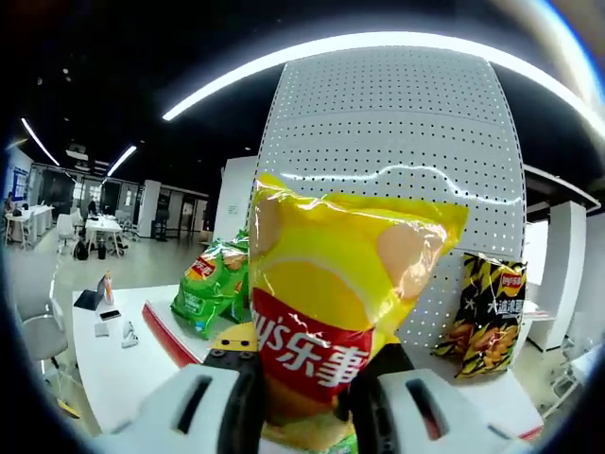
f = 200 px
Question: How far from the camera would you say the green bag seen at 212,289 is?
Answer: 0.296 metres

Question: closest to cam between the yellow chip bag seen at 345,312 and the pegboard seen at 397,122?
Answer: the yellow chip bag

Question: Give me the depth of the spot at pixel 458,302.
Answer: 0.296 metres

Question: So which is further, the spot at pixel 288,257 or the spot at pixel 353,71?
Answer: the spot at pixel 353,71

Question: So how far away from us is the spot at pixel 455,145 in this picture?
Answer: 0.319 metres

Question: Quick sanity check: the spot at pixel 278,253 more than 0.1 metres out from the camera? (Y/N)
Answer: N

